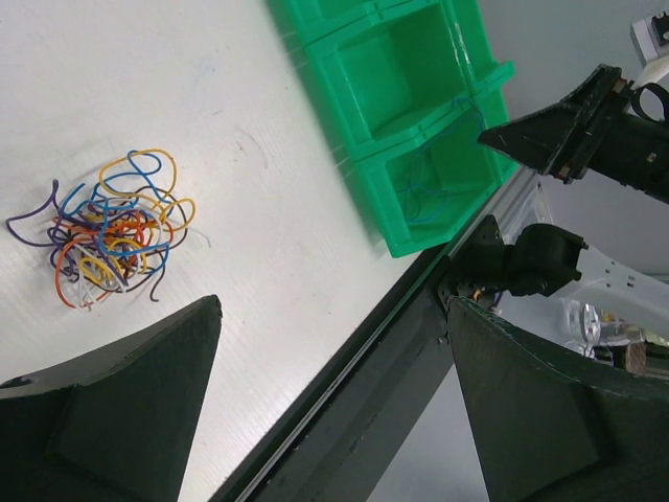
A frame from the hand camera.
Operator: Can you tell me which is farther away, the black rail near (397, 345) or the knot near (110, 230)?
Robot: black rail
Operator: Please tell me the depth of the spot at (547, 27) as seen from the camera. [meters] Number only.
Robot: 0.648
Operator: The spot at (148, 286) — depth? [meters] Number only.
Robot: 0.318
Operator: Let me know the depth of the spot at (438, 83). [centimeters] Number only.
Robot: 50.2
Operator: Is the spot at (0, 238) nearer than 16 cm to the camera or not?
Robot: no
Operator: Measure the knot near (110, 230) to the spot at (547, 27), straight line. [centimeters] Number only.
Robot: 71.2
